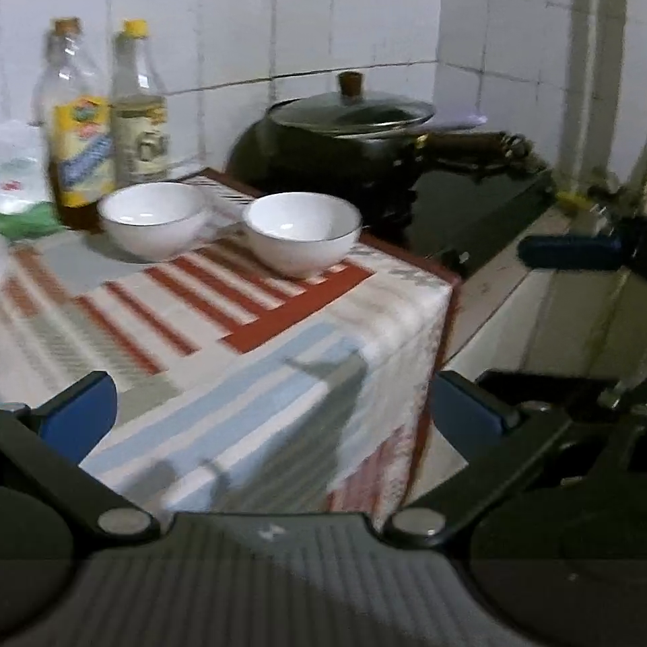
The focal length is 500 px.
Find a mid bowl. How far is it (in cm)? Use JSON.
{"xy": [294, 218], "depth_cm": 55.6}
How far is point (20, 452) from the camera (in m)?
0.076
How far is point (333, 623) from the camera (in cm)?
4.2
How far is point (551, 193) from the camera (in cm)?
95.1
